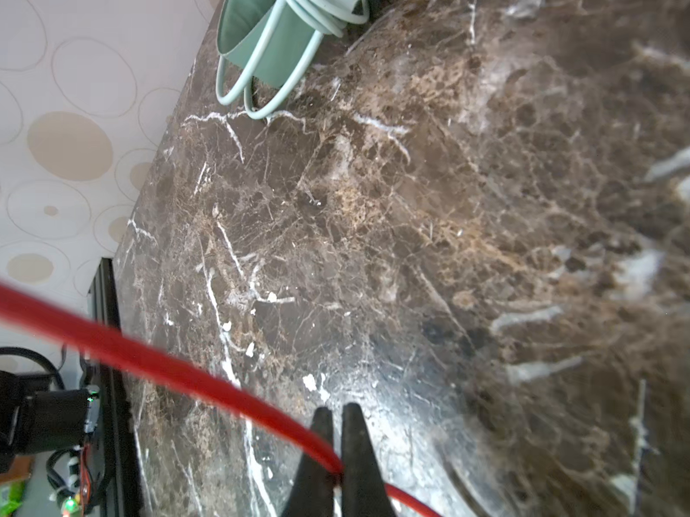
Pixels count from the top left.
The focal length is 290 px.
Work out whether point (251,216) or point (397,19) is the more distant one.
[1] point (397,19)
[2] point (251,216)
2

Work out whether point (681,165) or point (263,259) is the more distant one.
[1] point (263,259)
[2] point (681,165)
1

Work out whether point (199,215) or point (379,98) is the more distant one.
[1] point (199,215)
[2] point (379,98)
1

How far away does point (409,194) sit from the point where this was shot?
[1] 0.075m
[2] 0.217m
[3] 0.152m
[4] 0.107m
3

